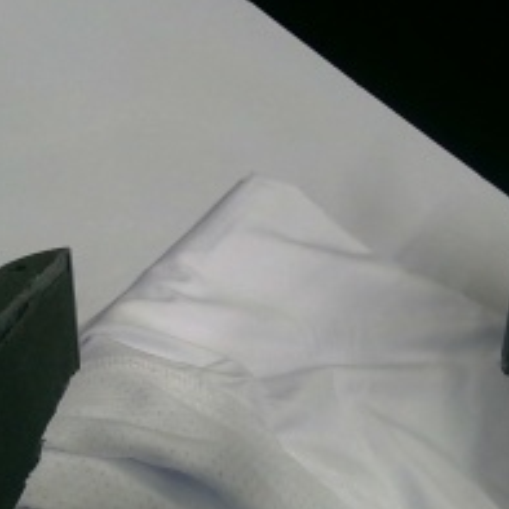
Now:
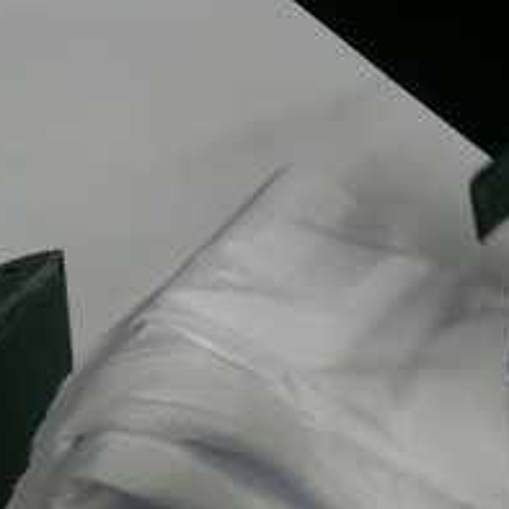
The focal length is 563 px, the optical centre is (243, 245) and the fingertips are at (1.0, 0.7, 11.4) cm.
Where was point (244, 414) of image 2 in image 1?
[184, 428]
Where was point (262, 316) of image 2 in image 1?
[218, 327]
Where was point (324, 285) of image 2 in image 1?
[285, 293]
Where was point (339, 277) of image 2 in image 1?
[301, 285]
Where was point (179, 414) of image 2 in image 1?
[114, 431]
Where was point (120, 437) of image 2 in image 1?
[52, 458]
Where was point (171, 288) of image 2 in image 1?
[124, 301]
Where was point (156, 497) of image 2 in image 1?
out of view
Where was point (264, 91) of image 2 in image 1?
[230, 103]
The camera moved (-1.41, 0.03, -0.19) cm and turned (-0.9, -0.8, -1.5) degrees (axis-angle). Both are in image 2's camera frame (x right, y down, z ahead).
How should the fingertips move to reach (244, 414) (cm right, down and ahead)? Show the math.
Same point in image 1: (184, 428)
Lens distortion: small
With the camera's turn undone = (184, 428) rotated by (0.9, 0.8, 1.5) degrees = (188, 417)
Parallax in x = 188 - 244 = -56 px
Pixels from centre = 188 - 243 = -55 px
Depth = (focal length × move right - pixels from centre × move ahead) / parallax = (563 × (-1.41) - (-55) × (-0.19)) / (-56) = (-793.83 - 10.45) / (-56) = -804.28 / (-56) = 14.4 cm
Right of the camera = (x - centre x) × depth / focal length = (244 - 243) × 14.4 / 563 = 0.0 cm
Down from the camera = (y - centre y) × depth / focal length = (414 - 245) × 14.4 / 563 = 4.3 cm
Offset = (right, down, depth) - fingertips = (0.0, 4.3, 14.4) - (1.0, 0.7, 11.4) = (-1.0, 3.6, 3.0) cm
Between the fingers? no
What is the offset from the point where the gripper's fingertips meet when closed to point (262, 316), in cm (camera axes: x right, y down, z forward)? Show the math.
Same point in image 1: (218, 327)
Lens distortion: small
With the camera's turn undone = (218, 327) rotated by (0.9, 0.8, 1.5) degrees = (224, 317)
Parallax in x = 224 - 262 = -38 px
Pixels from centre = 224 - 243 = -19 px
Depth = (focal length × move right - pixels from centre × move ahead) / parallax = (563 × (-1.41) - (-19) × (-0.19)) / (-38) = (-793.83 - 3.61) / (-38) = -797.44 / (-38) = 21.0 cm
Right of the camera = (x - centre x) × depth / focal length = (262 - 243) × 21.0 / 563 = 0.7 cm
Down from the camera = (y - centre y) × depth / focal length = (316 - 245) × 21.0 / 563 = 2.6 cm
Offset = (right, down, depth) - fingertips = (0.7, 2.6, 21.0) - (1.0, 0.7, 11.4) = (-0.3, 1.9, 9.6) cm
Between the fingers? no
